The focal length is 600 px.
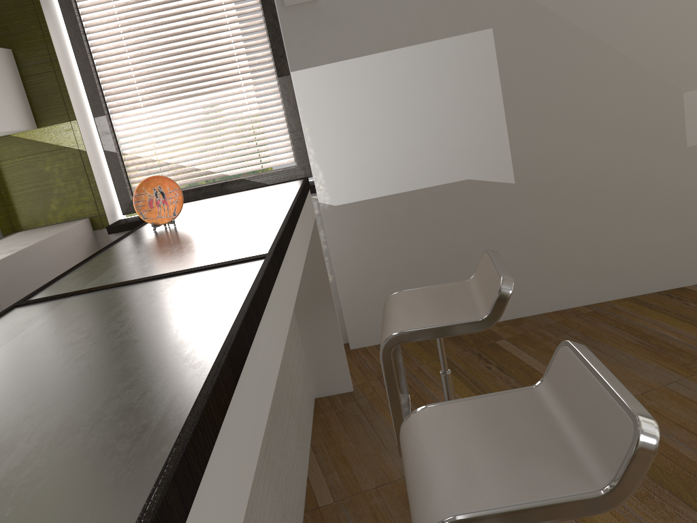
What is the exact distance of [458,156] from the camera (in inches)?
133

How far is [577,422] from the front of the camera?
1.18 m

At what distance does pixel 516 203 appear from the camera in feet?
11.3

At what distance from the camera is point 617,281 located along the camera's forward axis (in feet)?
11.7

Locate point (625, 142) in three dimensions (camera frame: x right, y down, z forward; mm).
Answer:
(1541, -660, 3354)

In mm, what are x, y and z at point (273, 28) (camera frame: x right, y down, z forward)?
(-424, -1327, 3435)

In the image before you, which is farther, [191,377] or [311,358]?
[311,358]

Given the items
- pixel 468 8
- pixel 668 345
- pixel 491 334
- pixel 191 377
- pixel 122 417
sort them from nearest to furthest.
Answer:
pixel 122 417, pixel 191 377, pixel 668 345, pixel 468 8, pixel 491 334

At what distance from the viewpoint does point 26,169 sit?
3.48 metres

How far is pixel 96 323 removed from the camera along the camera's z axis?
120 centimetres

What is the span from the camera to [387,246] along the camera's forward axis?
3500 millimetres

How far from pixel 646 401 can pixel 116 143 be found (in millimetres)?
3151

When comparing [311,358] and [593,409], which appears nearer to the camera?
[593,409]

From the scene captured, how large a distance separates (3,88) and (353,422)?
8.13 ft

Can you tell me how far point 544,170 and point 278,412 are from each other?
210 centimetres

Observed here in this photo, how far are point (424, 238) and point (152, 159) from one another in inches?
67.4

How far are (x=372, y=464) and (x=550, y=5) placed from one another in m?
2.47

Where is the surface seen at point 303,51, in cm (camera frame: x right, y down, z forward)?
(-24, -112, 322)

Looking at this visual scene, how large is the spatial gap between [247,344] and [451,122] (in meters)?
2.58

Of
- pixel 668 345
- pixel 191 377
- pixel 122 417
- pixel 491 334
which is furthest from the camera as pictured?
pixel 491 334

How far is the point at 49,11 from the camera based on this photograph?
3332 millimetres

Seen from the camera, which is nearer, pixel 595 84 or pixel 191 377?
pixel 191 377

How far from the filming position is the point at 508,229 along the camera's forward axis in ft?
11.4
